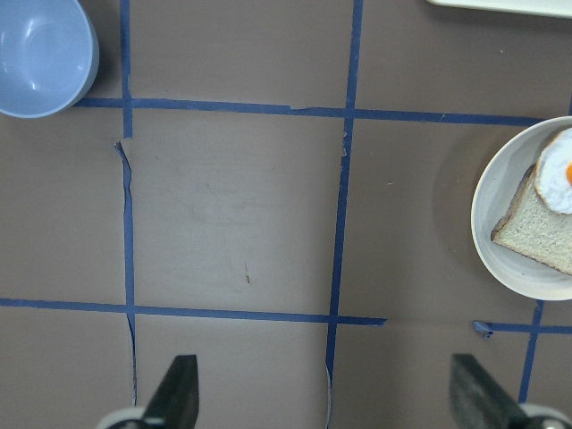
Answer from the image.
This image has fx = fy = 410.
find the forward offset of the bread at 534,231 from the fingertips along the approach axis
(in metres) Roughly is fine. About 0.30 meters.
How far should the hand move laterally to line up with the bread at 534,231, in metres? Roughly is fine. 0.25 meters right, approximately.
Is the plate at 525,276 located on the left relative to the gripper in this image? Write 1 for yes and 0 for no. 0
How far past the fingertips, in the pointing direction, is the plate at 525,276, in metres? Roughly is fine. 0.31 meters.
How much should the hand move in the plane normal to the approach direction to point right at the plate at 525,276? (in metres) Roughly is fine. Move 0.25 meters right and 0.05 meters down.
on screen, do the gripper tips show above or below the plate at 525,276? The gripper tips appear below the plate at 525,276 in the image.
